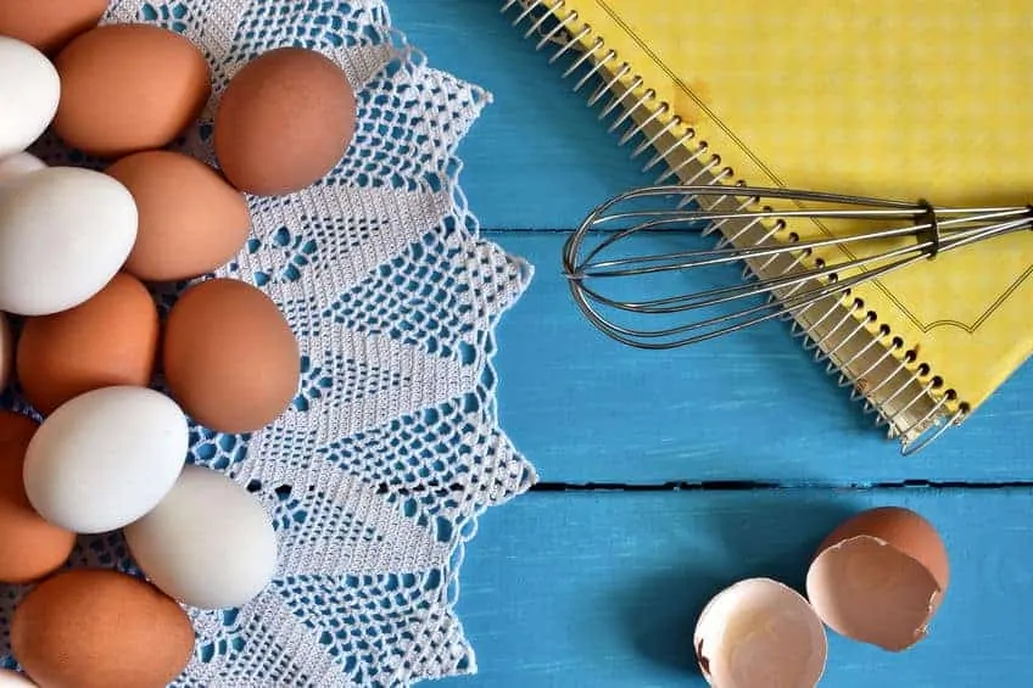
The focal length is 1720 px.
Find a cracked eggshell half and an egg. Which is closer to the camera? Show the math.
Cracked eggshell half: pixel (880, 577), depth ≈ 58.5 cm
Egg: pixel (105, 458), depth ≈ 52.4 cm
Comparison: 52.4 < 58.5
Closer to the camera: egg
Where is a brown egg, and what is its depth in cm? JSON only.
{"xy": [99, 632], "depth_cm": 53.3}
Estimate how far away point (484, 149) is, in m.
0.608
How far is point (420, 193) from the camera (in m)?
0.590
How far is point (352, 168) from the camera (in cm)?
59.3
